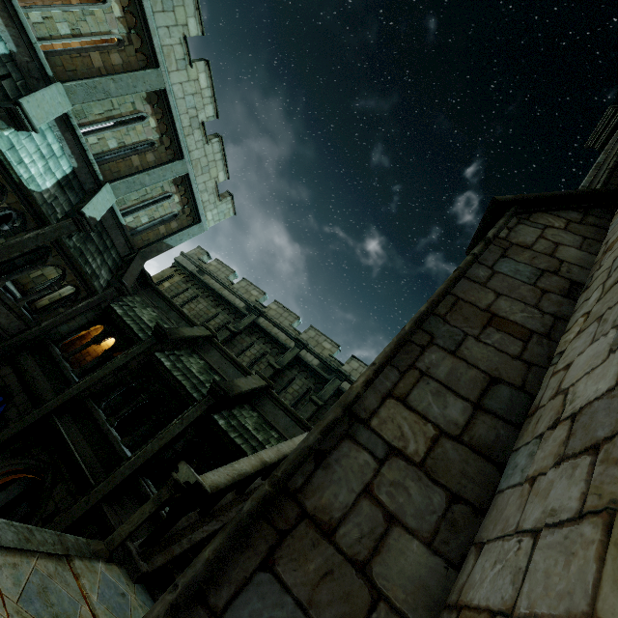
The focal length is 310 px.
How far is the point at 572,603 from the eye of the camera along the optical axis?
0.86 metres

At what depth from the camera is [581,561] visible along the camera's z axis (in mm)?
928

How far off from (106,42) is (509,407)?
18.0 metres

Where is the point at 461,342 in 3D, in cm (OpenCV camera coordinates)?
(131, 29, 266)

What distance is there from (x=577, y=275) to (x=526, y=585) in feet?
10.9

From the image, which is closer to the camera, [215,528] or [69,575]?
[69,575]

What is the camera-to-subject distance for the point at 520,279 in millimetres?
3221

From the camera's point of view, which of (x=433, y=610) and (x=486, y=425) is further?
(x=486, y=425)

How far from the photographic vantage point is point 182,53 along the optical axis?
11.5 metres

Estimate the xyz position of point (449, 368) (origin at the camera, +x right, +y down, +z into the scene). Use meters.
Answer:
(1.13, 0.48, 2.49)

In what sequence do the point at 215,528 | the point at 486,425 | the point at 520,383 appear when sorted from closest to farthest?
the point at 486,425 → the point at 520,383 → the point at 215,528

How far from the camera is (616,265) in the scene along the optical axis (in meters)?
2.54

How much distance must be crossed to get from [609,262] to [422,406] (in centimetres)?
234

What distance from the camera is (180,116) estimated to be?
12617mm

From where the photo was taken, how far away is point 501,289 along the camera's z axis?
3.12 meters

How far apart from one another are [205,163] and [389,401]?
50.3 feet

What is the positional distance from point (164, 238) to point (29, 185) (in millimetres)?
5857

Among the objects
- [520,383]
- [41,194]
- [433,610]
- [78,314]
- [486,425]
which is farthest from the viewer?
[78,314]

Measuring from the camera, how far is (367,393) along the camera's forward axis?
7.65ft

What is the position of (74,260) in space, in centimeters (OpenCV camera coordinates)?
(-854, -178, 1127)

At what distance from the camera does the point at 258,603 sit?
5.11ft

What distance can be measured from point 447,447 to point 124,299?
1494 cm

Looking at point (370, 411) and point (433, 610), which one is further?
point (370, 411)
